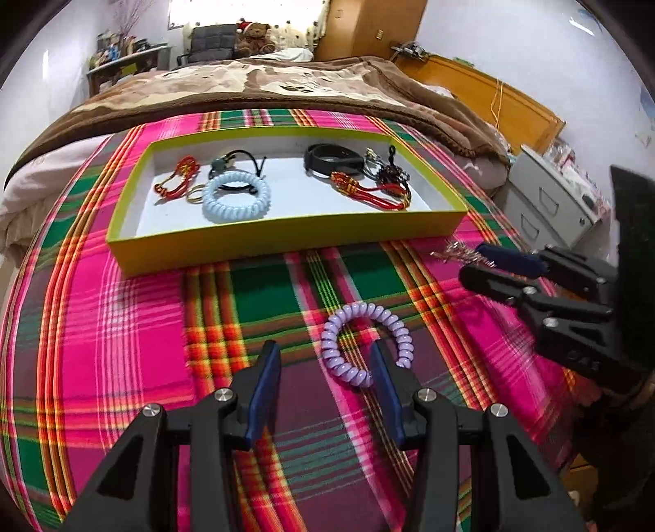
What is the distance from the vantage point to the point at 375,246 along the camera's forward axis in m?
0.189

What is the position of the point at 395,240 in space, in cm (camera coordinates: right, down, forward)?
(5.8, -3.3, 19.6)

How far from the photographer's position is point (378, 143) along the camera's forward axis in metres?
0.270

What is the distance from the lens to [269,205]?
18.9 centimetres

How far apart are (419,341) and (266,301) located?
9.7cm

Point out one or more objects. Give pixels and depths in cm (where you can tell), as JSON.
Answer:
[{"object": "brown blanket", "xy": [286, 85], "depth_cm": 74.1}, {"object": "teddy bear", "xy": [254, 39]}, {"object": "little green charm", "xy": [218, 165], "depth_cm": 20.1}, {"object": "purple coil hair tie", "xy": [362, 343]}, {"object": "grey chair", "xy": [211, 41]}, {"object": "yellow-green tray", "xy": [286, 242], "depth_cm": 15.6}]

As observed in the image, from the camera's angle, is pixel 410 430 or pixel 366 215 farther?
pixel 366 215

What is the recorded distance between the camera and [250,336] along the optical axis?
12.9 cm

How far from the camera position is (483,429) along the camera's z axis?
0.201ft

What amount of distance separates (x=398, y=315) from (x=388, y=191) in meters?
0.139

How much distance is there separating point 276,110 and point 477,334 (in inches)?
16.32

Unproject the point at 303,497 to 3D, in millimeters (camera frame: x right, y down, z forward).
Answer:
(-9, 99, 84)

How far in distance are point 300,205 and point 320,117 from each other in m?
0.254

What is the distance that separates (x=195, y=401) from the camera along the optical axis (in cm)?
10.1

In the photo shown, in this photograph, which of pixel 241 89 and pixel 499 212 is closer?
pixel 499 212

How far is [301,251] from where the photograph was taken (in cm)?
17.1

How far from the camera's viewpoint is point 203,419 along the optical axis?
63mm

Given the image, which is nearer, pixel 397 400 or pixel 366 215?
pixel 397 400
